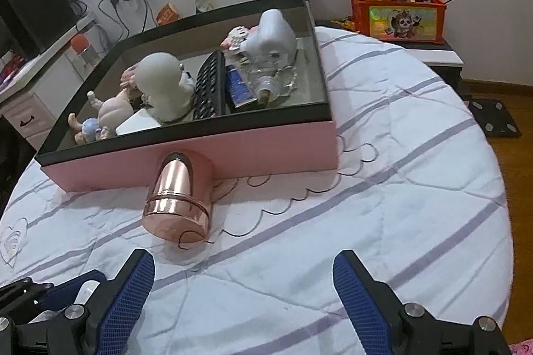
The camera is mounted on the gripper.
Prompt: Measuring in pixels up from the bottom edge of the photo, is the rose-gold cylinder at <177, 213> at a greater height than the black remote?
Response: no

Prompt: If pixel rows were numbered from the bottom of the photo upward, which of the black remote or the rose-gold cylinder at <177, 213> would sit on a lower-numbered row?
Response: the rose-gold cylinder

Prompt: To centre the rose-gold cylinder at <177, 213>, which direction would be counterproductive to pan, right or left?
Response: right

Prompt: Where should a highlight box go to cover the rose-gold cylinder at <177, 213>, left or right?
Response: left

